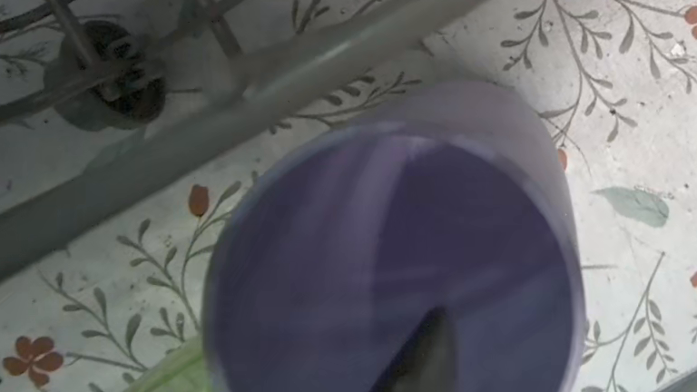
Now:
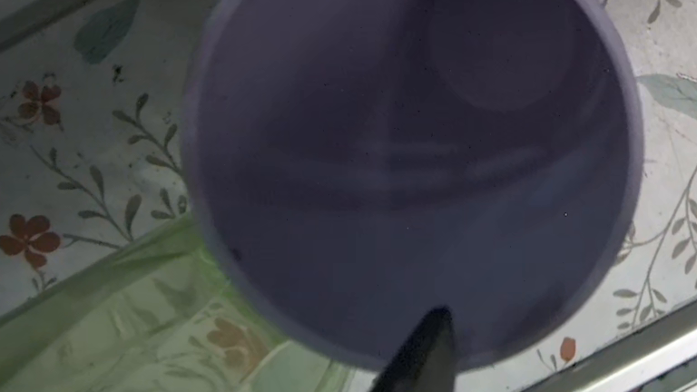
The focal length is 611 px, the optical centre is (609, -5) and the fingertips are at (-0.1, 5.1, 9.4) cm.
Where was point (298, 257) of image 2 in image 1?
out of view
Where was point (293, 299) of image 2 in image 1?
out of view
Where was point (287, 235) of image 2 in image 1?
[289, 382]
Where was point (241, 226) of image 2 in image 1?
[248, 384]
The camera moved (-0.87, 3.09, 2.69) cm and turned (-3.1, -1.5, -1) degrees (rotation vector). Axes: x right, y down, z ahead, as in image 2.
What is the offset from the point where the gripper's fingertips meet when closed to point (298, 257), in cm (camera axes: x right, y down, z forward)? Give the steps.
Match in image 1: out of view, so can't triangulate
Depth ≈ 11.8 cm
Right of the camera ≈ -6.0 cm
Down from the camera ≈ 4.7 cm
Offset = (right, down, depth) − fingertips = (-6.0, 4.7, 11.8) − (-0.1, 5.1, 9.4) = (-5.9, -0.4, 2.4) cm
Between the fingers? no
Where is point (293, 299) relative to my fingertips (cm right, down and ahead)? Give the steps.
Match in image 1: out of view, so can't triangulate
Depth ≈ 11.1 cm
Right of the camera ≈ -5.8 cm
Down from the camera ≈ 5.2 cm
Offset = (right, down, depth) − fingertips = (-5.8, 5.2, 11.1) − (-0.1, 5.1, 9.4) = (-5.7, 0.1, 1.7) cm
Between the fingers? no
